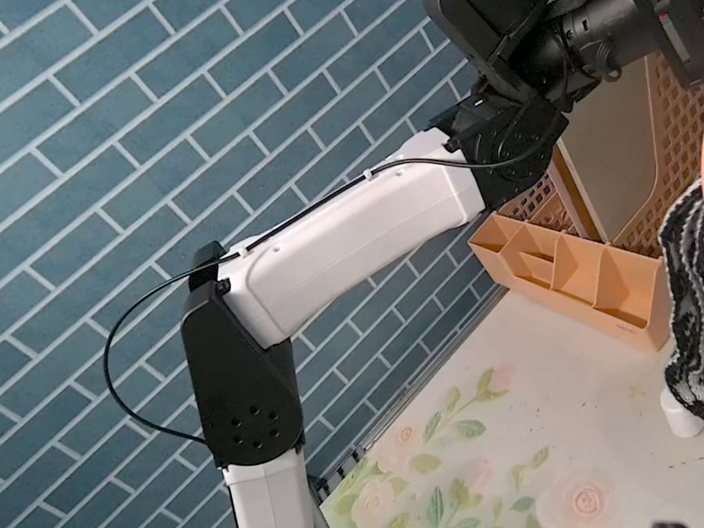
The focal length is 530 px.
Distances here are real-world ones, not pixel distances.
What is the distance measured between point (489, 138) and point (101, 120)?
0.481 metres

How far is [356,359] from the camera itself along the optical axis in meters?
0.842

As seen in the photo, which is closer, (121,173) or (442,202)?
(442,202)

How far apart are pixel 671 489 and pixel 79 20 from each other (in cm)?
75.3

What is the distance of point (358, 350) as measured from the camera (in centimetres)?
83.7

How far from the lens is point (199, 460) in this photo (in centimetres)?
79.4

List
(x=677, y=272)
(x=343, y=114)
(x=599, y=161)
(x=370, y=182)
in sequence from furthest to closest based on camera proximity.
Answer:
(x=343, y=114)
(x=599, y=161)
(x=370, y=182)
(x=677, y=272)

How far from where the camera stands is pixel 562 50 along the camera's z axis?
1.047 ft

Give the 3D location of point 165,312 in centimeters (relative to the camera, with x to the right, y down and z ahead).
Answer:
(-22.1, 5.5, 72.7)

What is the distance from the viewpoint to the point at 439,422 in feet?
2.409

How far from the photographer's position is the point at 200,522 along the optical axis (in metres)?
0.814

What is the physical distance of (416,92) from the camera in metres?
0.765

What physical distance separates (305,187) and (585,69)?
474mm

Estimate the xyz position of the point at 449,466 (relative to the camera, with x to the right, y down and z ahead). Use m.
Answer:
(0.130, 0.239, 0.675)

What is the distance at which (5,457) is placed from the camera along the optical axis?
70.9 cm

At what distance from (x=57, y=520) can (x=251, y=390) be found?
52.5 cm

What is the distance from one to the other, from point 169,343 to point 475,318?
448mm

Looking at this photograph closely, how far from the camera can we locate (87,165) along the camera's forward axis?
65.4 centimetres

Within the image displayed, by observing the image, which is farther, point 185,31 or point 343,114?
point 343,114

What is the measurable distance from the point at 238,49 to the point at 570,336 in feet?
1.779

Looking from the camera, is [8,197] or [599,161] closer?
[599,161]

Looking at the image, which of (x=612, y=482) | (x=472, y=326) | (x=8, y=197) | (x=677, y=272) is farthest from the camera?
(x=472, y=326)

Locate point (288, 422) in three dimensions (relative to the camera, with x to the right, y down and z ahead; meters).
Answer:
(-0.038, 0.100, 0.381)
